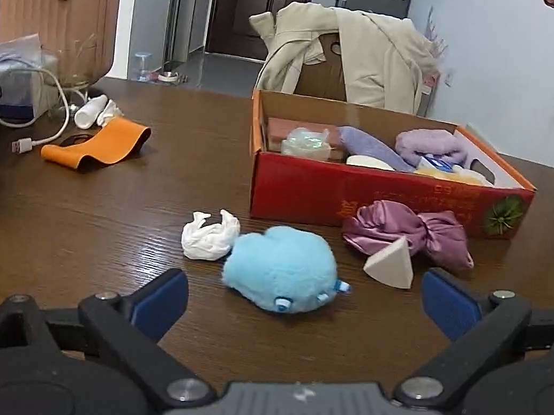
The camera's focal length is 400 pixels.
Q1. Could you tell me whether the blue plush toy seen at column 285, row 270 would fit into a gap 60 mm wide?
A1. no

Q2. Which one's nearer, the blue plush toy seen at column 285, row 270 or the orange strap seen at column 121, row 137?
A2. the blue plush toy

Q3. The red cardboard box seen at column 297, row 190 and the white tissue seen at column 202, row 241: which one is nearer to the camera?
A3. the white tissue

